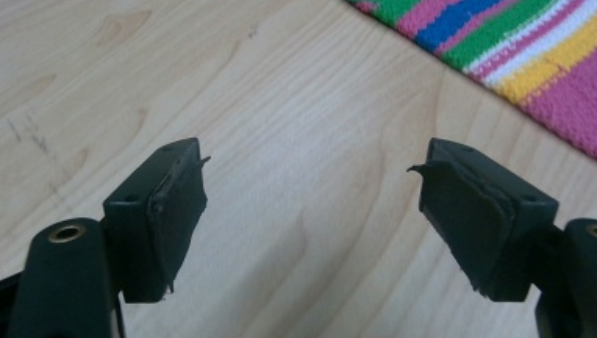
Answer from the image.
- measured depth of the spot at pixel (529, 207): 2.5in
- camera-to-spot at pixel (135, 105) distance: 6.7in
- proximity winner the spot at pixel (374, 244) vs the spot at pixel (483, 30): the spot at pixel (374, 244)
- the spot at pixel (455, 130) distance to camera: 6.4in
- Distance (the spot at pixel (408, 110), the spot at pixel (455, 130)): 0.9in
